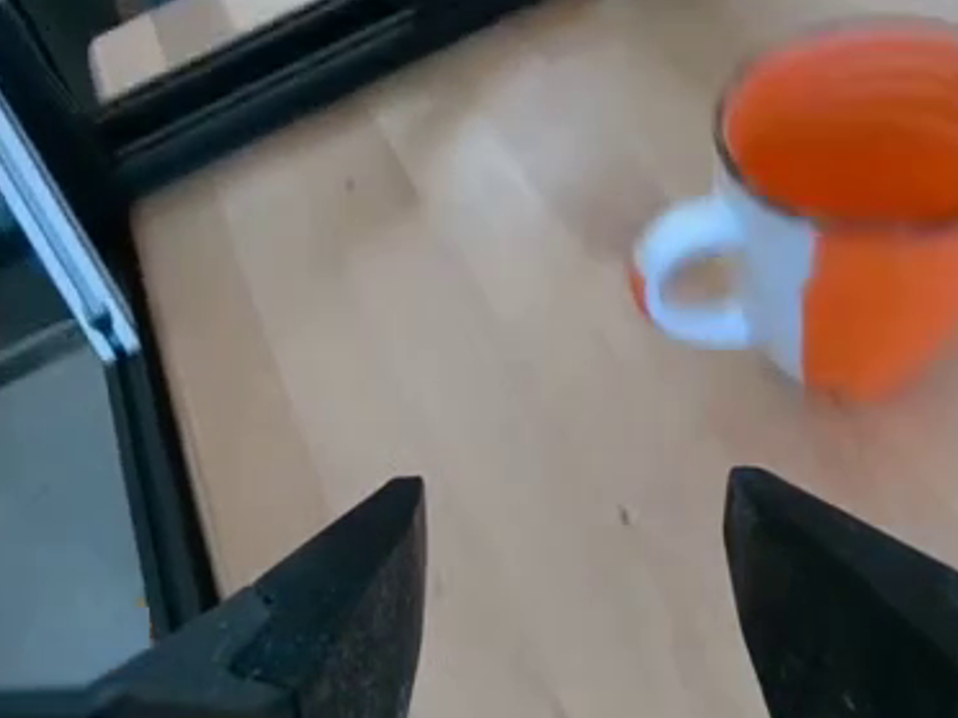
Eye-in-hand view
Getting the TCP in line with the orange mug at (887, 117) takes four inches to the right and two inches up.
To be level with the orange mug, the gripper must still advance seven inches.
